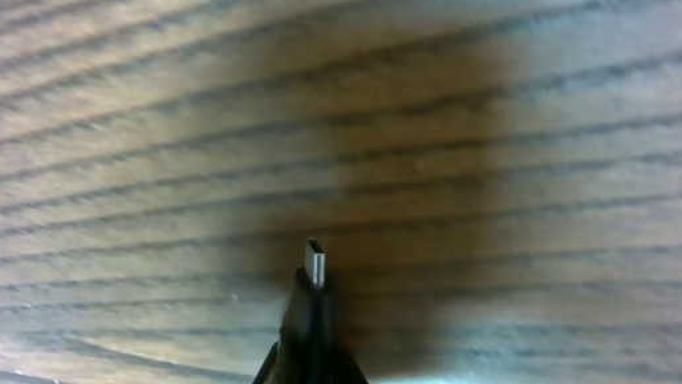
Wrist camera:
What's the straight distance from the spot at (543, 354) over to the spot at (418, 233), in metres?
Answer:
Around 0.037 metres, point to point.
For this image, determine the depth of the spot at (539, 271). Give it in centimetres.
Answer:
I'd say 8.6 centimetres.
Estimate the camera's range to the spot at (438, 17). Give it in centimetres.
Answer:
It's roughly 7.8 centimetres from the lens.
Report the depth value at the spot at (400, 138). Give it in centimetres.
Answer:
Somewhere near 8.4 centimetres.
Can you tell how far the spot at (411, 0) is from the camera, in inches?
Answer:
Maybe 3.1 inches.
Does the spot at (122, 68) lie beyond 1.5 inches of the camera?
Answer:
yes
